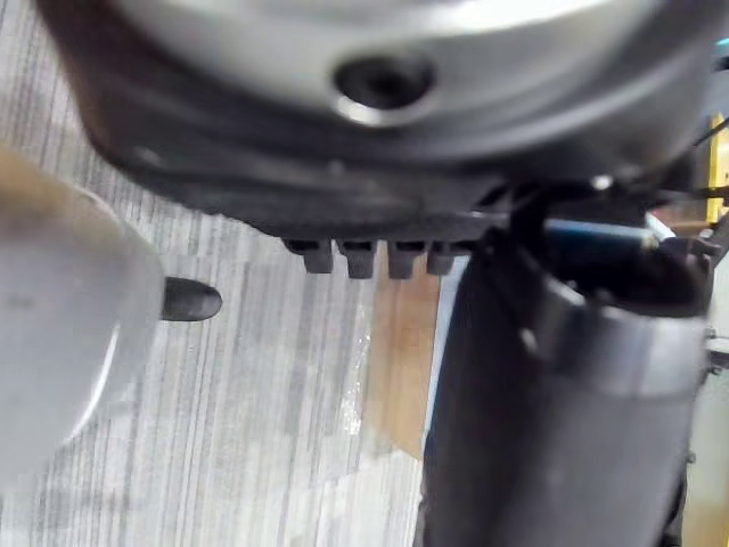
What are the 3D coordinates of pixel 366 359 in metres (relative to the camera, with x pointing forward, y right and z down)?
(0.903, -0.037, 0.180)

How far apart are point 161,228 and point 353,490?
83.0 centimetres

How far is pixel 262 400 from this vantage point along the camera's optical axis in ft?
2.395

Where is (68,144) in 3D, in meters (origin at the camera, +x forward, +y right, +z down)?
(0.484, -0.451, -0.214)

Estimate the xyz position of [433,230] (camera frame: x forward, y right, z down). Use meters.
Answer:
(0.064, 0.010, -0.012)

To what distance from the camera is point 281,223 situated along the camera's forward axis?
0.214 feet

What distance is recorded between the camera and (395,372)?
0.808 metres

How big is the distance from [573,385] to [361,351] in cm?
86.4

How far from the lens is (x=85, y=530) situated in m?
0.562

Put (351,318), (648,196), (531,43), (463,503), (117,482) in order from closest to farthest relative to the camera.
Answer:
(531,43)
(463,503)
(648,196)
(117,482)
(351,318)

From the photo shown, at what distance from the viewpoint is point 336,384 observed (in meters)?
0.862

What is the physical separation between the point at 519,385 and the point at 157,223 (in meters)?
0.646

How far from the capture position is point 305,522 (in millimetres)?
856

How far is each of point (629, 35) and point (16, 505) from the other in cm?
83.0

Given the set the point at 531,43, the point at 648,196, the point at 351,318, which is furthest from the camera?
the point at 351,318

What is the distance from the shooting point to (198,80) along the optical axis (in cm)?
4.0

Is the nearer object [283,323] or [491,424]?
[491,424]

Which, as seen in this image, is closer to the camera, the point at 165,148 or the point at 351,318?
the point at 165,148

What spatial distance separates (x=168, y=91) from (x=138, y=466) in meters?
0.762

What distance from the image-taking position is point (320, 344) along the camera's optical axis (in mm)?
808

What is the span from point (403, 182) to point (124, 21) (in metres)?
0.037

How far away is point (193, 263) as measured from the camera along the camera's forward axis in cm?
59.9

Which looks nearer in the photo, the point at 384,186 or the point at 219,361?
the point at 384,186
